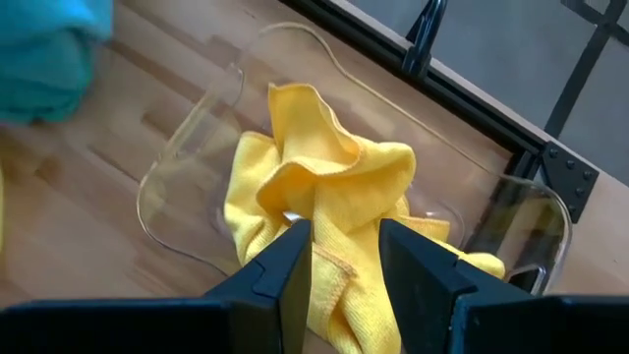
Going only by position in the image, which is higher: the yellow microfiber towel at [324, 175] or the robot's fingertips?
In the image, the yellow microfiber towel at [324, 175] appears higher than the robot's fingertips.
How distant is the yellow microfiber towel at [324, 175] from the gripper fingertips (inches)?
Approximately 4.1 in.
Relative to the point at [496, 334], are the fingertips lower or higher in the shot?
In the shot, the fingertips appear higher than the point at [496, 334].
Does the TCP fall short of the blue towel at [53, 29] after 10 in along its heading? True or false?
false
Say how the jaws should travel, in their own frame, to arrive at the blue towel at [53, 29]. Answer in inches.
You'd move 8.2 in left, 3.0 in up and 6.4 in forward.
